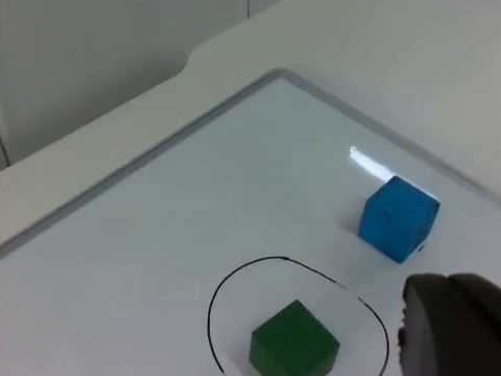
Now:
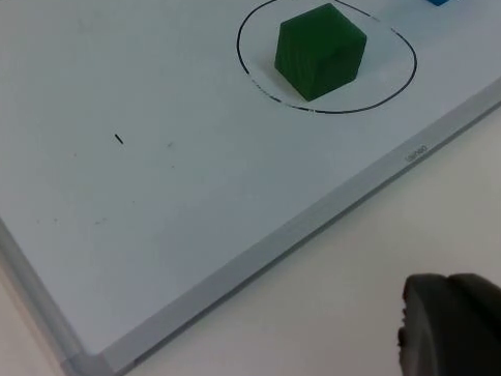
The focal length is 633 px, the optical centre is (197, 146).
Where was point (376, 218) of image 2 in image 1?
out of view
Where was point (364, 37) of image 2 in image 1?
[336, 342]
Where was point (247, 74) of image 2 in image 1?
[222, 372]
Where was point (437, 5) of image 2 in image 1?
[399, 263]
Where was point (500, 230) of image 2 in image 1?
out of view
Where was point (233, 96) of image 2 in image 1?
out of view
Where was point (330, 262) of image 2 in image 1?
out of view
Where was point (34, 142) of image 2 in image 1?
out of view
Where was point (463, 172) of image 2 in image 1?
out of view
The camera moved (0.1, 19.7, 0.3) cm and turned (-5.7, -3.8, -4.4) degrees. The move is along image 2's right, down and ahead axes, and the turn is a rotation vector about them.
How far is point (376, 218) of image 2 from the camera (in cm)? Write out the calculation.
Same point in image 1: out of view, so can't triangulate
Depth ≈ 45.0 cm
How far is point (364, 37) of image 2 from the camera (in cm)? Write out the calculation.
Same point in image 1: (336, 342)
Lens distortion: small
Without the rotation = (336, 342) rotated by (5.7, 3.8, 4.4) degrees = (363, 289)
Shift in y = 289 - 37 = 252 px
Pixels from centre = 289 - 146 = 143 px
Depth = (focal length * move down - pixels from centre * move ahead) / shift = (633 * 19.7 - 143 * 0.3) / 252 = (12470.1 - 42.9) / 252 = 12427.2 / 252 = 49.3 cm
